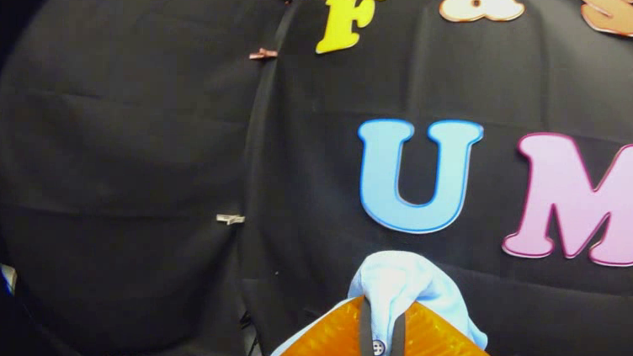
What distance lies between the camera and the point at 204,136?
3.076 ft

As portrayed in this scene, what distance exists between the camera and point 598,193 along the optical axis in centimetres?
33.4

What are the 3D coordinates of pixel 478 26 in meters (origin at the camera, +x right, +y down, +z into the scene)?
(0.394, -0.472, 0.531)

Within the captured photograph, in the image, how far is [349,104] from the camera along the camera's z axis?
79.3 cm

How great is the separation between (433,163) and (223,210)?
30.73 inches

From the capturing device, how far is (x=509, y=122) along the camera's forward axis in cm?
48.4

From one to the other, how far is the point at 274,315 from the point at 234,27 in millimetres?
1338

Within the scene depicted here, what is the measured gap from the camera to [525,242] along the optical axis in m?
0.44

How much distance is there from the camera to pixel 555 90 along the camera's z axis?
405mm

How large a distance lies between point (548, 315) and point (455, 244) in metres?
0.31

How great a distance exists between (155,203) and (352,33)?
3.035 feet

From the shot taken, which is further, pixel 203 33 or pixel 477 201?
pixel 203 33

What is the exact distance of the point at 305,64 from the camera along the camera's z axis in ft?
3.12

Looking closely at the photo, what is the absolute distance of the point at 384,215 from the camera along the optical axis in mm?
686

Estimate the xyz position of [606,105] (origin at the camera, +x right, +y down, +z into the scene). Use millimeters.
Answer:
(594, -190, 317)

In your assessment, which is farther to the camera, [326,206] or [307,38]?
[307,38]

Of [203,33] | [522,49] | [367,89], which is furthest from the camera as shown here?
[203,33]

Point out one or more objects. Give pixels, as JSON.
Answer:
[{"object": "small round button", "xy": [379, 347]}]
